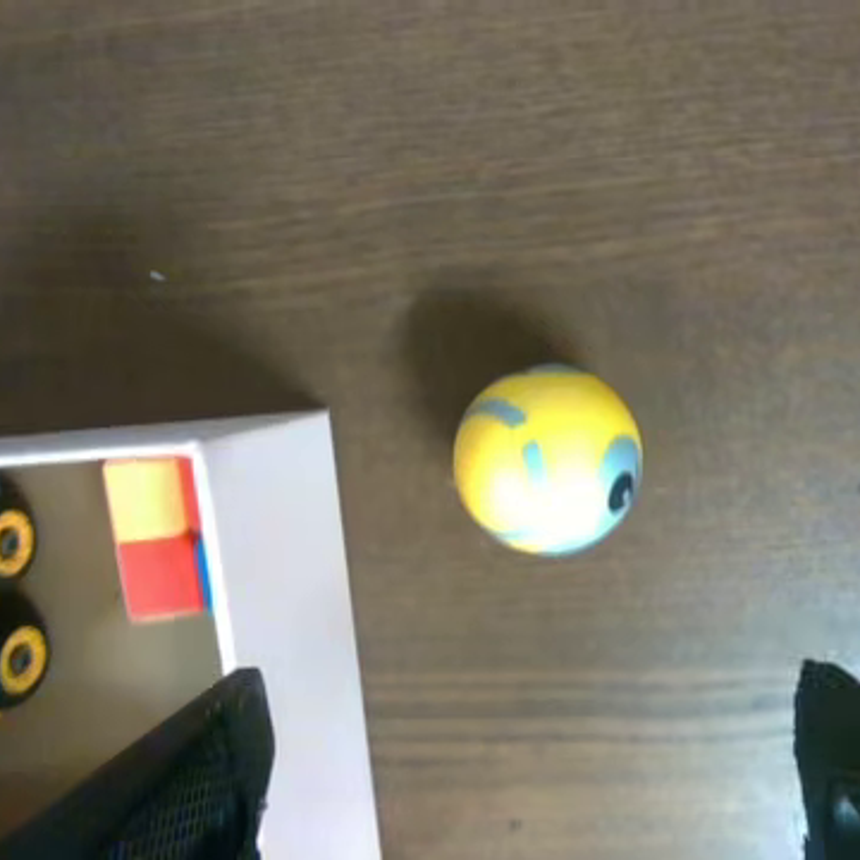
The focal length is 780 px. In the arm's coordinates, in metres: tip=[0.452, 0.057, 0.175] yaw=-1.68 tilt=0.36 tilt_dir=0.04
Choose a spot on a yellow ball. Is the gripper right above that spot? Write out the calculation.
Yellow ball: pixel (548, 440)
Spot straight below the gripper: (538, 518)
Gap right in the picture: about 0.003 m
Gap up in the picture: about 0.022 m
Picture right, in the arm's axes = (cos(yaw), sin(yaw)) = (cos(-1.68), sin(-1.68)) = (-0.109, -0.994)
Picture up, in the arm's axes = (-sin(yaw), cos(yaw)) = (0.994, -0.109)
Move = gap right * picture right + gap up * picture up = 0.003 * (-0.109, -0.994) + 0.022 * (0.994, -0.109) = (0.022, -0.005) m
Target = tip + move = (0.452, 0.057) + (0.022, -0.005) = (0.474, 0.052) m
Length of the move = sqrt(0.022^2 + (-0.005)^2) = 0.023 m
Lined up (within 0.02 m)? 0.023 >= 0.02, so no
